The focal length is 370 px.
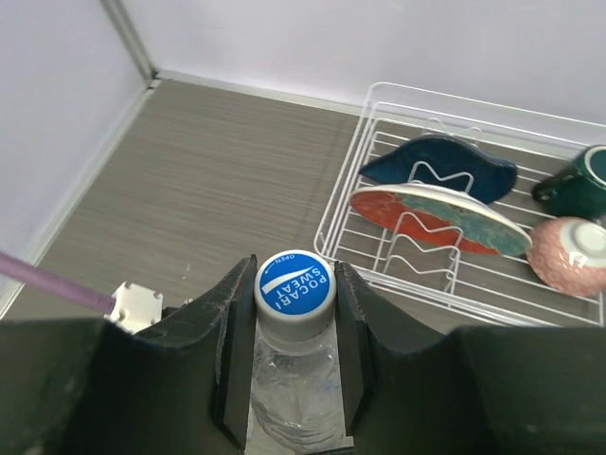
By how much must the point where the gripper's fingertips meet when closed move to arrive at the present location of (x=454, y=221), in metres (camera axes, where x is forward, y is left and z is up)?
(0.314, -0.190, 0.025)

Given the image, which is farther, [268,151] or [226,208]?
[268,151]

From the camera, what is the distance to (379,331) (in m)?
0.08

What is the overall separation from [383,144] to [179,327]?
2.008 ft

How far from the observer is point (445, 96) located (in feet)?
2.05

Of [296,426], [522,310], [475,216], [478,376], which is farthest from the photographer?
[522,310]

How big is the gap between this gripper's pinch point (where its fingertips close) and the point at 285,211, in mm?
461

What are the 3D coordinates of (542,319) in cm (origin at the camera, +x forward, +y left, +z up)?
(50.0, -32.4, -12.7)

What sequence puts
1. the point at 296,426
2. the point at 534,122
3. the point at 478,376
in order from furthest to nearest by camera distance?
the point at 534,122 → the point at 296,426 → the point at 478,376

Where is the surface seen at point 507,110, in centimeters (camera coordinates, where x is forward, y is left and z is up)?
(60.6, -33.6, 19.2)

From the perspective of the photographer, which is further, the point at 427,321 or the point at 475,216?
the point at 427,321

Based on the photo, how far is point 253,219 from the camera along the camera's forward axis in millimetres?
605

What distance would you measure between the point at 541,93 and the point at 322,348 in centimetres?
61.8

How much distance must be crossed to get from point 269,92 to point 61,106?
0.37 m

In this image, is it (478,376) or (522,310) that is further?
(522,310)

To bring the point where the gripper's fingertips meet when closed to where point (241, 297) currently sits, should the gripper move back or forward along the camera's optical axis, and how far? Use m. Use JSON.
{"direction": "back", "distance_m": 0.043}

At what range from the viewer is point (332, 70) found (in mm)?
662

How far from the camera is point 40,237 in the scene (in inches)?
24.63

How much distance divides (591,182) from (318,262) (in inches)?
20.45

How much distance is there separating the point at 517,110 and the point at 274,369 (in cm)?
62.7

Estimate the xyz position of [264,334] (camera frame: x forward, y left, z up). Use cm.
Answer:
(13.3, 1.4, -3.8)

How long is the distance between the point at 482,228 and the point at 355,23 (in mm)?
368

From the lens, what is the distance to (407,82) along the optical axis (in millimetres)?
633

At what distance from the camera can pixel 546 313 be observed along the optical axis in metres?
0.50

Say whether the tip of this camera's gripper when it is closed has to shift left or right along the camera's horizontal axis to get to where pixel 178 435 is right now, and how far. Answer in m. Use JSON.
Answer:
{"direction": "left", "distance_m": 0.019}

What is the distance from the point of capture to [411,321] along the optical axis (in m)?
0.09

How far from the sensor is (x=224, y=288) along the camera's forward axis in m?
0.11
